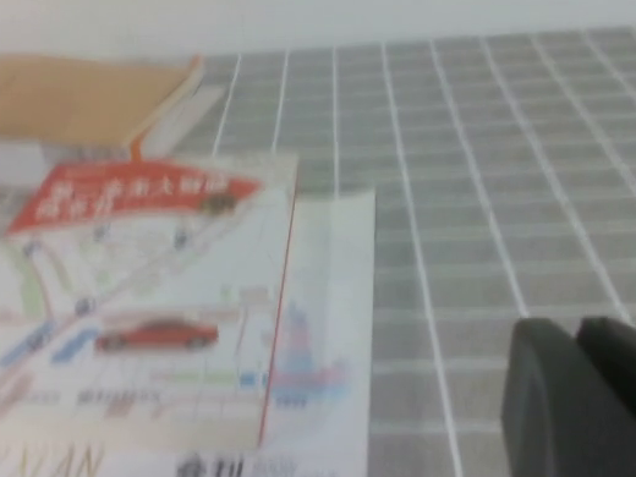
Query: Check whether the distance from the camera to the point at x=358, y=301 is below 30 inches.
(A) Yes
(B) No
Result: (A)
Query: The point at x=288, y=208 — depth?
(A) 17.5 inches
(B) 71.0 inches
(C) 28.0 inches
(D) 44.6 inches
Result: (A)
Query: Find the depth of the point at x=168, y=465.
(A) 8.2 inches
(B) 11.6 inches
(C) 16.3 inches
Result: (B)
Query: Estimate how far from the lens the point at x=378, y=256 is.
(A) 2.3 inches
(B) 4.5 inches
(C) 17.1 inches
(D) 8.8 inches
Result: (C)
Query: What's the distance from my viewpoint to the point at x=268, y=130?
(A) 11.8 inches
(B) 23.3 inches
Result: (B)
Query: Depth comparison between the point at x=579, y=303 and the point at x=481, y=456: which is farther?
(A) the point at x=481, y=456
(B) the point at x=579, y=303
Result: (B)
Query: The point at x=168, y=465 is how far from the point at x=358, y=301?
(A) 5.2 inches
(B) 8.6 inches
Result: (A)
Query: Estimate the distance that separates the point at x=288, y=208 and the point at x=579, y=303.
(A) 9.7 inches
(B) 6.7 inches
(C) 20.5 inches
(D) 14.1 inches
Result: (B)
